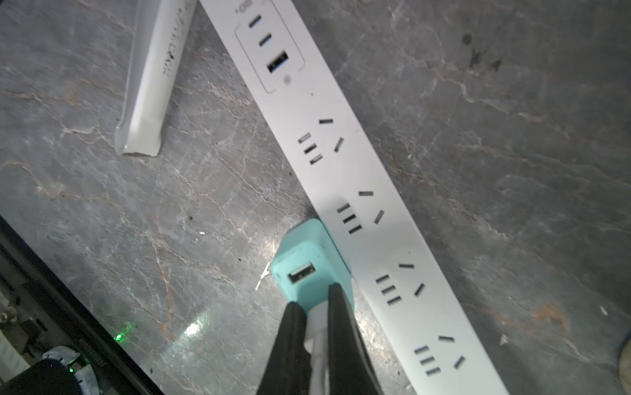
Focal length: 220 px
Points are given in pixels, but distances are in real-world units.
Pixel (356, 35) and pixel (297, 83) sit about 5.2 centimeters from each other.
Pixel (444, 207) and pixel (128, 333) sit about 25.8 centimeters from each other.
Pixel (176, 153) and pixel (368, 144) sit about 14.5 centimeters from each other.
The image puts pixel (356, 35) at a depth of 13.7 centimeters.
